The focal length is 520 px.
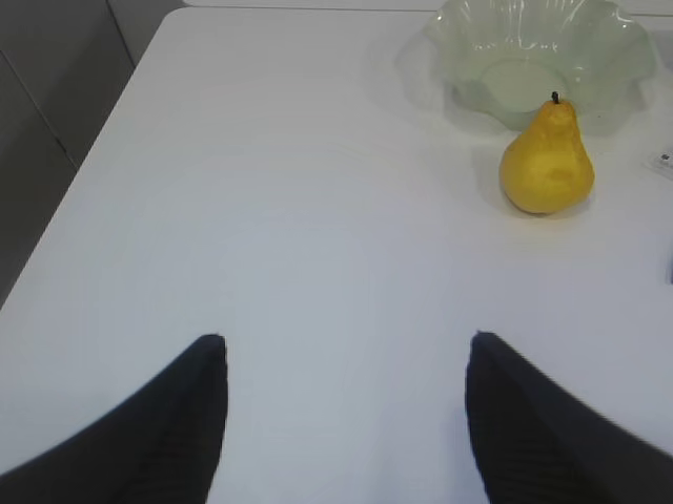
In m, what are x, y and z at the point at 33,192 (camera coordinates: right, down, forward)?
(-0.593, -0.083, 1.019)

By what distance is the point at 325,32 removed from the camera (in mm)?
626

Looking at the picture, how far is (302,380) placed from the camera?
13.85 inches

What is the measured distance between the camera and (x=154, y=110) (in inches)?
21.25

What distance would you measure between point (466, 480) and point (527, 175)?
22.5cm

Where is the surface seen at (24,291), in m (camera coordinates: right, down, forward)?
(-0.242, 0.044, 0.404)

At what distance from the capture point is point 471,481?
310mm

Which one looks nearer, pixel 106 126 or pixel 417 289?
pixel 417 289

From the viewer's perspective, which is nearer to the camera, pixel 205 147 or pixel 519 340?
pixel 519 340

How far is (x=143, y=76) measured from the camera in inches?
22.72

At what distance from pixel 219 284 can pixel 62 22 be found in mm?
949

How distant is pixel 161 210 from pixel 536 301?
31.6 centimetres

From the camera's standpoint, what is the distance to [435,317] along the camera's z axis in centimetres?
37.8

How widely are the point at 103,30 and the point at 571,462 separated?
54.54 inches

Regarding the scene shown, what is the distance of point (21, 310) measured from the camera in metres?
0.394

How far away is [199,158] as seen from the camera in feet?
1.619

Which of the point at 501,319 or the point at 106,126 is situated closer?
the point at 501,319

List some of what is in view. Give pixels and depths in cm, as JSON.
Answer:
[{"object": "pear", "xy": [547, 162], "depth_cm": 39.2}]
